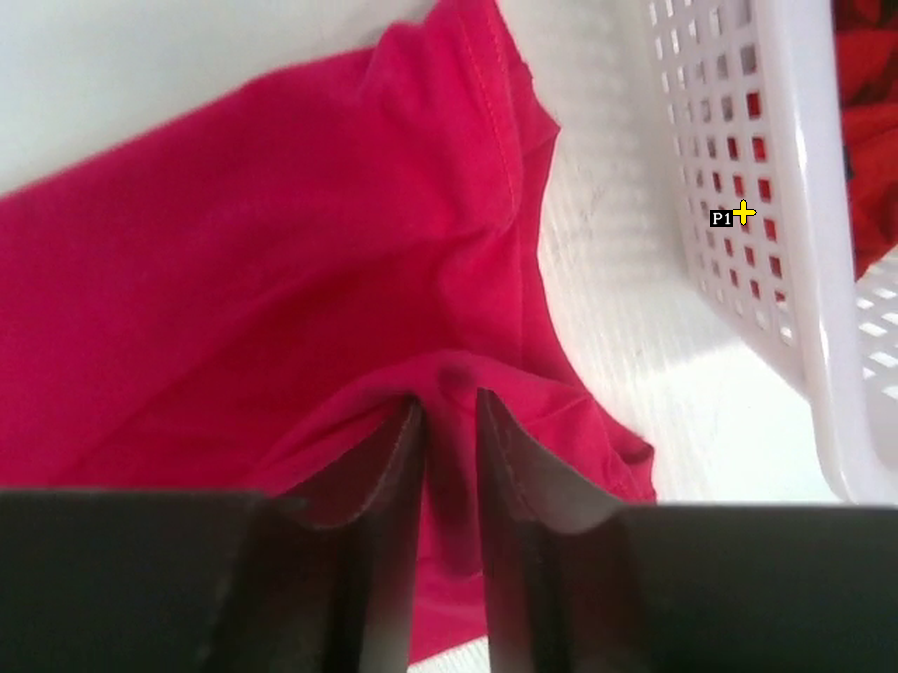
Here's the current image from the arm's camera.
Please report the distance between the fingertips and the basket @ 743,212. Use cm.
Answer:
10.1
